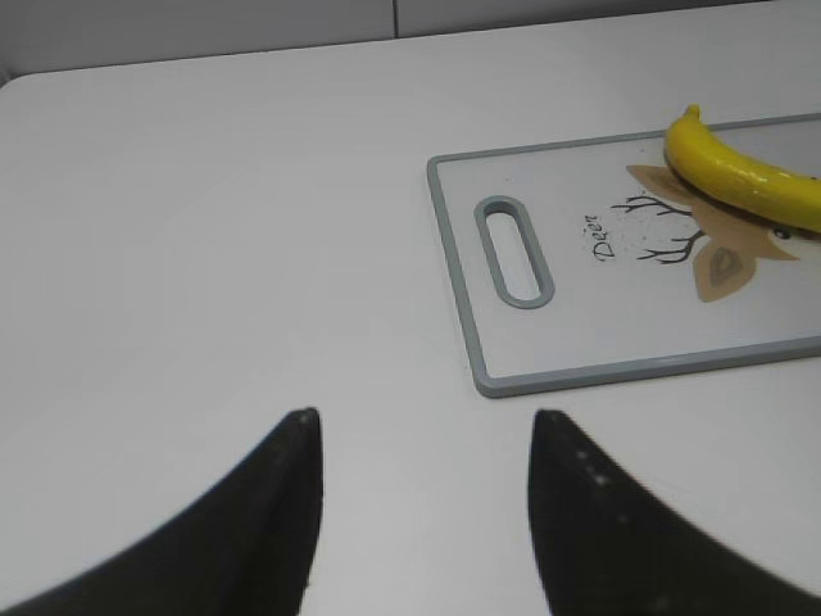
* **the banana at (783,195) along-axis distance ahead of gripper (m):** 0.325
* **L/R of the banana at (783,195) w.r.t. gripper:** right
